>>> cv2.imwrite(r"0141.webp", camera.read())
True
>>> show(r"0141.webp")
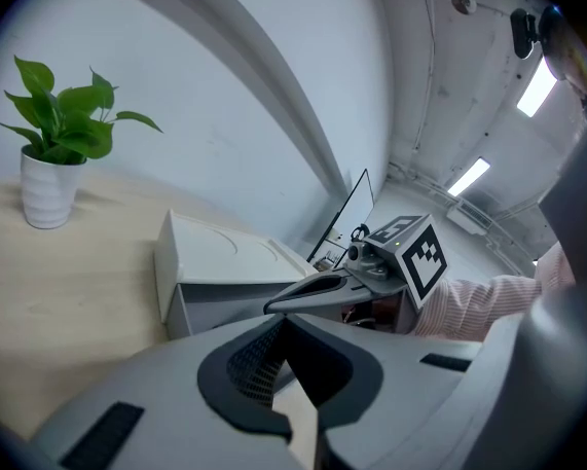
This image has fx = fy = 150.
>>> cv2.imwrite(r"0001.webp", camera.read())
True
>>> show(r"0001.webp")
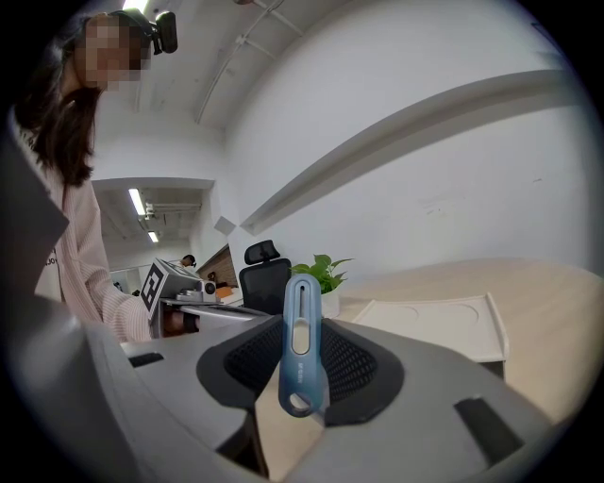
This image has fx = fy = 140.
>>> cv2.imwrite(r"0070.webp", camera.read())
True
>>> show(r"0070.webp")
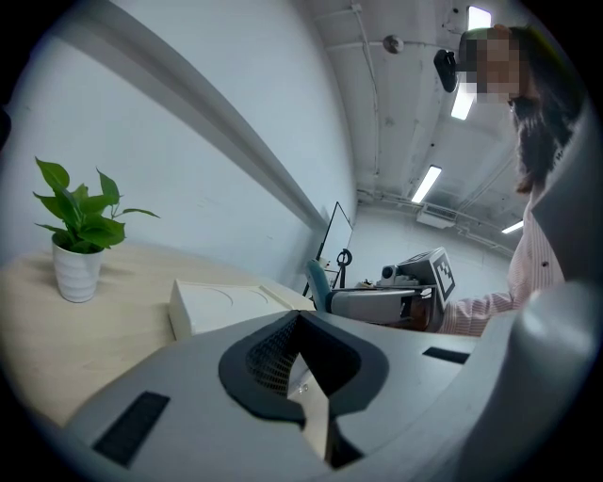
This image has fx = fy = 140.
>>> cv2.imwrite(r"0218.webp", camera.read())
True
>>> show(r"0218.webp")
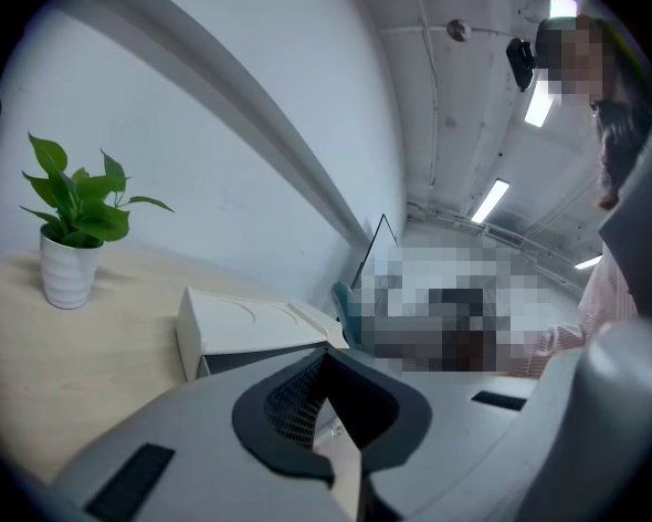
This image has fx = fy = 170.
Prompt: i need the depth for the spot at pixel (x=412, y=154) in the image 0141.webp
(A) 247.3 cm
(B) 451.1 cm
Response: (A)

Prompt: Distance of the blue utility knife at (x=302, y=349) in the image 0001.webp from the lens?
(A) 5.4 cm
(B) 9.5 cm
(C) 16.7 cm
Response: (B)

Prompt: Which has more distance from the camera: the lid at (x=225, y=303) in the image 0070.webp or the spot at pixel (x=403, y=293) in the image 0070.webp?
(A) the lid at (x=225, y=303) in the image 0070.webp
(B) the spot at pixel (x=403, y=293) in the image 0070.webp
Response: (A)

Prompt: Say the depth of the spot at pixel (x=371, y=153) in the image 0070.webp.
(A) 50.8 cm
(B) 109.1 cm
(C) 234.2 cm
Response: (C)

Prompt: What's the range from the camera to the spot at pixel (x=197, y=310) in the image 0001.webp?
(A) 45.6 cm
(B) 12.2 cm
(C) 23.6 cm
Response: (B)

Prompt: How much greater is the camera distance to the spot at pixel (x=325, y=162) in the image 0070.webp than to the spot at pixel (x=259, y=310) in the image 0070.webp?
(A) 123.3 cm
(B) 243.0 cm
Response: (A)

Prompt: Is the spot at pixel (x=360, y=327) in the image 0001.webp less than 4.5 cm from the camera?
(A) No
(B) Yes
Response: (A)

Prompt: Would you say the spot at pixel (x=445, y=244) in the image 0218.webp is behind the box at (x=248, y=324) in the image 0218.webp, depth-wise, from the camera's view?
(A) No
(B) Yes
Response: (B)

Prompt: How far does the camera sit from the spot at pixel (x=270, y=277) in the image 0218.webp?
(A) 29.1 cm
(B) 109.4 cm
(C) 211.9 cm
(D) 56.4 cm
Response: (B)

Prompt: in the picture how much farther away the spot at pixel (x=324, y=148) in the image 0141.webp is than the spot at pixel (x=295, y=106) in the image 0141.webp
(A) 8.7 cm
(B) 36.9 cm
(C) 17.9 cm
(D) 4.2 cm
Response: (B)

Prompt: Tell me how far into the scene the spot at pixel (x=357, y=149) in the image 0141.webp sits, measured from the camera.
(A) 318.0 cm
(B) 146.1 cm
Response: (B)

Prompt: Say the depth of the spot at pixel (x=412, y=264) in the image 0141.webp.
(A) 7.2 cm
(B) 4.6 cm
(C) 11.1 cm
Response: (C)

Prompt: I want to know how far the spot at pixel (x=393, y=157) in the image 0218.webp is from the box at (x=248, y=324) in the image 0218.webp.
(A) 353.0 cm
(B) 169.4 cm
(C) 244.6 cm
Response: (C)

